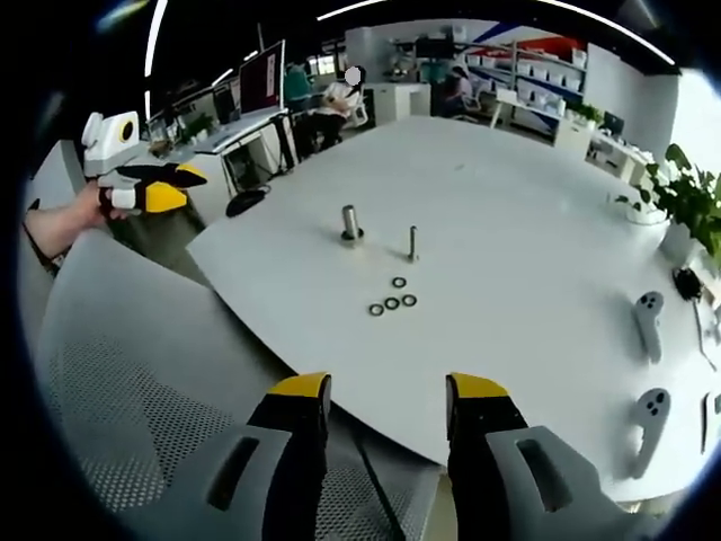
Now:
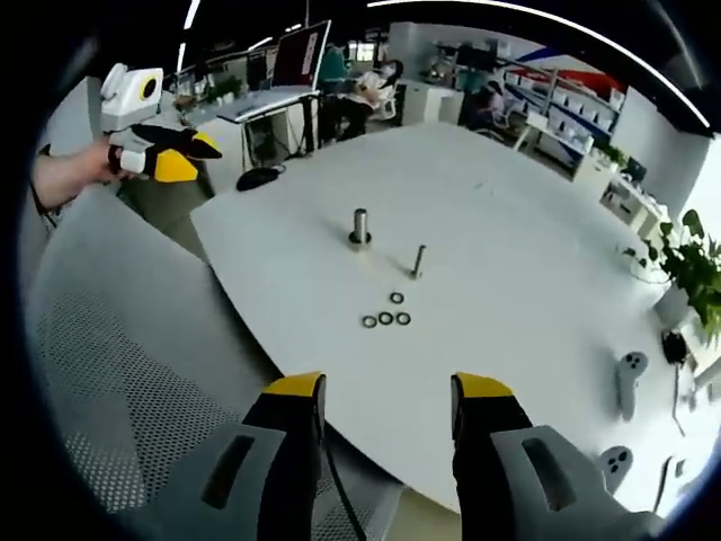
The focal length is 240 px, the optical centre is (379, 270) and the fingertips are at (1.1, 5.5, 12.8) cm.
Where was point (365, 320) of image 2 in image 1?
[372, 309]
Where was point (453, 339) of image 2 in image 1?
[461, 312]
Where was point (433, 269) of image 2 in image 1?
[429, 252]
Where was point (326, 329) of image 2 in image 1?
[333, 325]
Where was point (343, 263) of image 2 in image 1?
[339, 261]
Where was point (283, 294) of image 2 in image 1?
[287, 301]
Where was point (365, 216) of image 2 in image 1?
[353, 212]
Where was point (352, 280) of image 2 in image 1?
[351, 274]
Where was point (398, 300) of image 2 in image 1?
[400, 284]
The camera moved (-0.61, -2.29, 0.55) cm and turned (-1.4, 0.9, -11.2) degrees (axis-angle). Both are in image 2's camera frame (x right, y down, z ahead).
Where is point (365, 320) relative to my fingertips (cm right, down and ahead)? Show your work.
In image 1: (372, 309)
Lens distortion: small
With the camera's turn undone = (372, 309) rotated by (1.4, -0.9, 11.2) degrees = (361, 301)
Disparity in y = 301 - 320 = -19 px
Pixels from centre = 301 - 270 = 31 px
Depth = (focal length * move down - pixels from centre * move ahead) / disparity = (240 * (-2.29) - 31 * 0.55) / (-19) = (-549.6 - 17.05) / (-19) = -566.65 / (-19) = 29.8 cm
Right of the camera = (x - centre x) * depth / focal length = (365 - 379) * 29.8 / 240 = -1.7 cm
Down from the camera = (y - centre y) * depth / focal length = (320 - 270) * 29.8 / 240 = 6.2 cm
From the fingertips = (right, down, depth) - fingertips = (-1.7, 6.2, 29.8) - (1.1, 5.5, 12.8) = (-2.8, 0.7, 17.0) cm
If I closed now, would that point be between the fingertips? no
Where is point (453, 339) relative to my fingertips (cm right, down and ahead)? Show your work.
In image 1: (461, 312)
Lens distortion: too large to triangulate
Depth: about 27.7 cm
Right of the camera: about 9.1 cm
Down from the camera: about 8.5 cm
From the fingertips = (right, down, depth) - fingertips = (9.1, 8.5, 27.7) - (1.1, 5.5, 12.8) = (8.0, 3.0, 14.9) cm
If I closed now, would that point be between the fingertips? no
